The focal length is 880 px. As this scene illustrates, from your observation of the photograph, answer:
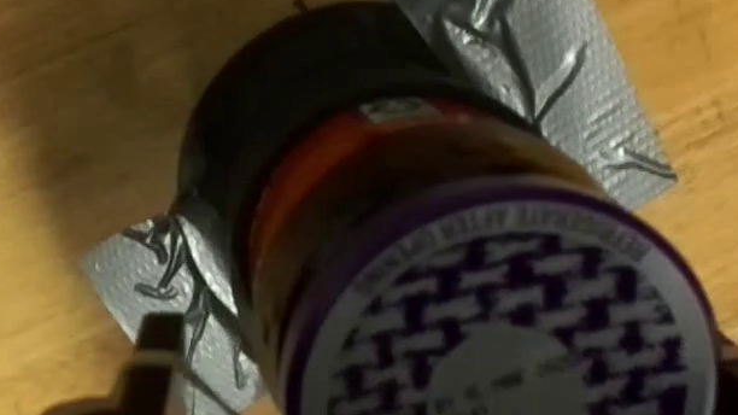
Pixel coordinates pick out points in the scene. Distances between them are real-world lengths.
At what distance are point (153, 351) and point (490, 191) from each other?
5.7 centimetres

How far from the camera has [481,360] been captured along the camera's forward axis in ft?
0.431

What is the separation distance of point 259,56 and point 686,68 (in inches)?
4.77

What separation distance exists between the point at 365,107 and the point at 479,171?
0.050 meters

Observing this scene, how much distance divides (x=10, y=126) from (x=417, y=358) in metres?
0.158

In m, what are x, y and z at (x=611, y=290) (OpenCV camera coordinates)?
(0.034, 0.012, 0.131)

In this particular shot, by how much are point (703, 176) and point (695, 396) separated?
149mm

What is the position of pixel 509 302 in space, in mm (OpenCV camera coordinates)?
(20, 14, 129)

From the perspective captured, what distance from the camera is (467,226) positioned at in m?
0.126

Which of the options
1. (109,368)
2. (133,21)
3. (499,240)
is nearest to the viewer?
(499,240)

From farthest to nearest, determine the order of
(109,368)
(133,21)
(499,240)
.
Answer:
(109,368), (133,21), (499,240)

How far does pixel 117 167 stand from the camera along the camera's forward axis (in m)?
0.245

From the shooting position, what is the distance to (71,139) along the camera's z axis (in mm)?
241

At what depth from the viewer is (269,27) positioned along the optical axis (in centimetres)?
24.1

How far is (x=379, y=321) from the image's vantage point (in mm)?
128

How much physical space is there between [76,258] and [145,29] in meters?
0.070

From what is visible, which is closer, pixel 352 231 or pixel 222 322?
pixel 352 231

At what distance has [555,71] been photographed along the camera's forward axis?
0.839 feet

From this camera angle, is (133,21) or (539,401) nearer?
(539,401)

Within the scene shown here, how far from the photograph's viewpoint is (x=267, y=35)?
0.238 meters

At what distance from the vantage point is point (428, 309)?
0.128m

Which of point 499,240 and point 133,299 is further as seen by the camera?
point 133,299

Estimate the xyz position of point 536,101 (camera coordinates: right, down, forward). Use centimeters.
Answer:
(4.6, -2.9, 25.6)
